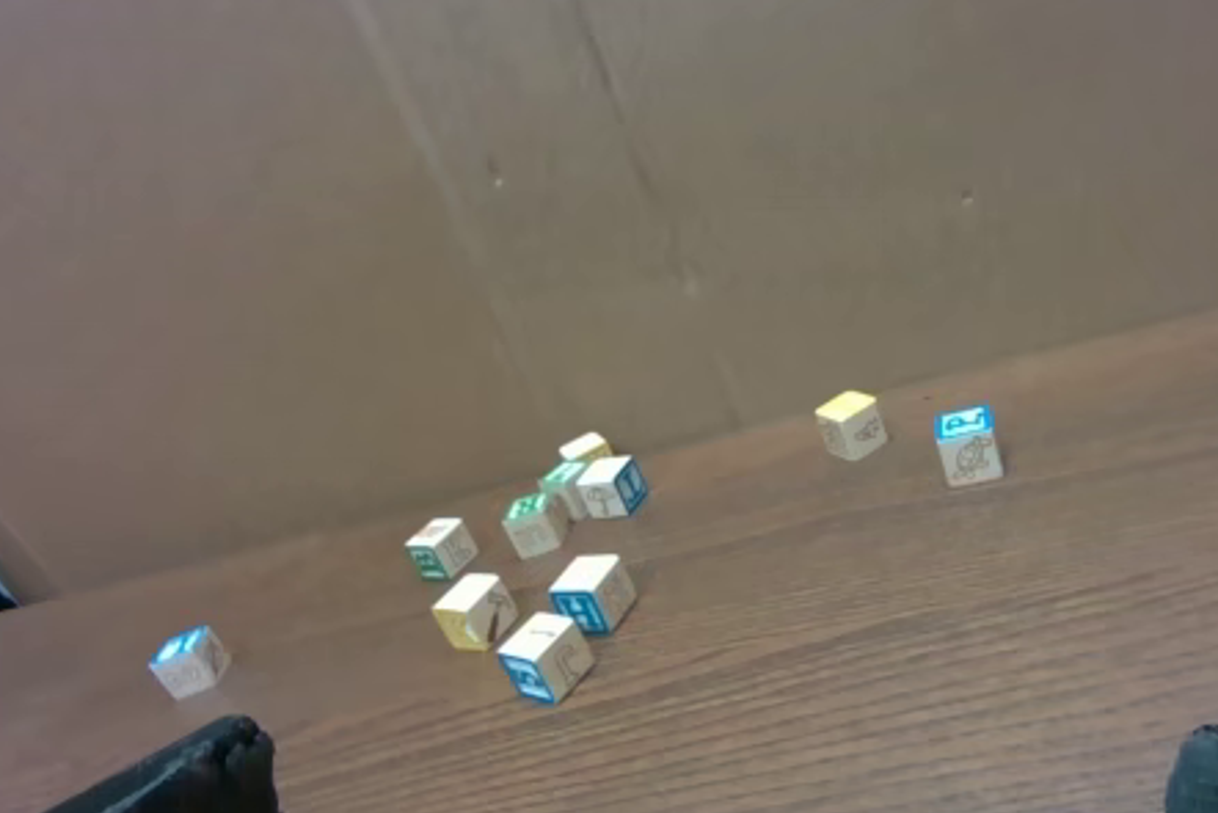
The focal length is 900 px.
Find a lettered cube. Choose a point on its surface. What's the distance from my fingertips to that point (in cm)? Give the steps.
Where the fingertips would meet: pixel (742, 768), depth: about 9.5 cm
Lettered cube: pixel (546, 654), depth: about 43.1 cm
Ahead = object depth - fingertip depth = 43.1 - 9.5 = 33.6 cm
Right of the fingertips: about -9.5 cm
Down from the fingertips: about 6.9 cm
Straight-line distance = sqrt(ahead^2 + right^2 + down^2) = sqrt(33.6^2 + (-9.5)^2 + 6.9^2) = 35.6 cm
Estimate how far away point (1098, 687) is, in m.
0.333
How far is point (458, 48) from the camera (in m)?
0.567
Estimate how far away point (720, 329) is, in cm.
62.8
